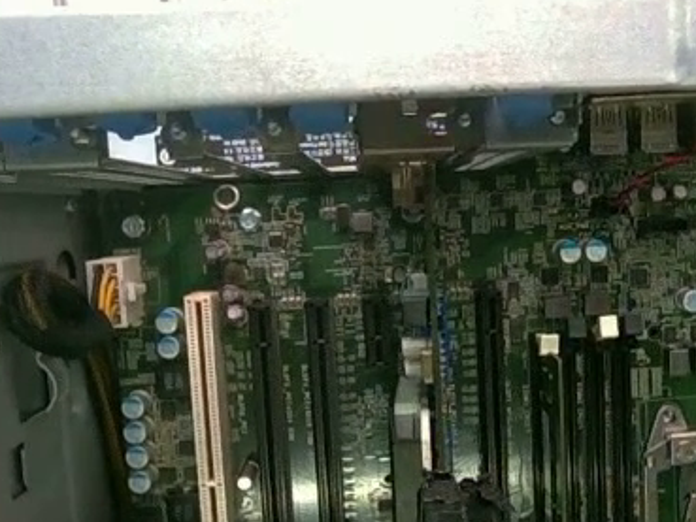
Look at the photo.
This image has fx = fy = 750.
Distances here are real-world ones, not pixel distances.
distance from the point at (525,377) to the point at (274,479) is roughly 10.0cm
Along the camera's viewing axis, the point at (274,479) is 27.6cm out.
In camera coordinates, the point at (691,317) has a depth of 26.7cm.
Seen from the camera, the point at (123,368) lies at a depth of 27.8cm.
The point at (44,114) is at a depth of 12.3cm.
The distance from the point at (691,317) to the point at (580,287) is 4.4cm.
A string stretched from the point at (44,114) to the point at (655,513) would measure 25.3cm.
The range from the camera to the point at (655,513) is 27.1cm.
